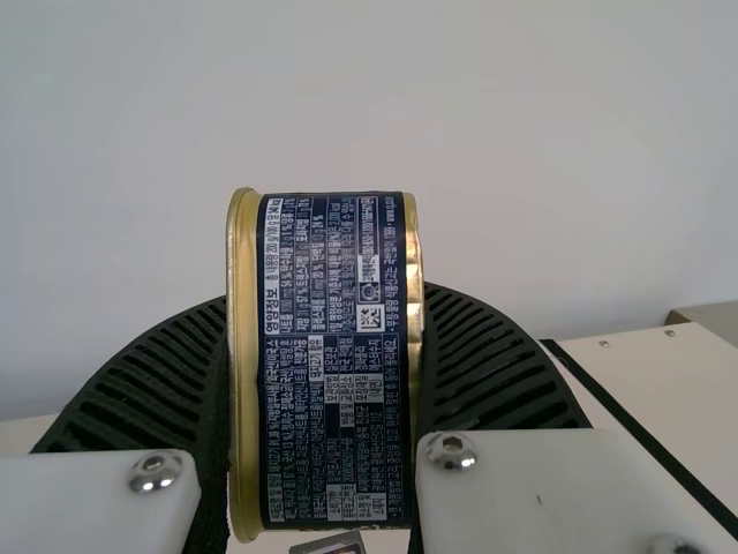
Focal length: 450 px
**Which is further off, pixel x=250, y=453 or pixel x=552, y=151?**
Pixel x=552, y=151.

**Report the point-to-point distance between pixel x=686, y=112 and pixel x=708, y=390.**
35.2 centimeters.

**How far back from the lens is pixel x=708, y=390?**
56.4 centimeters.

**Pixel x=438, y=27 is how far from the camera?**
43.4 centimeters.

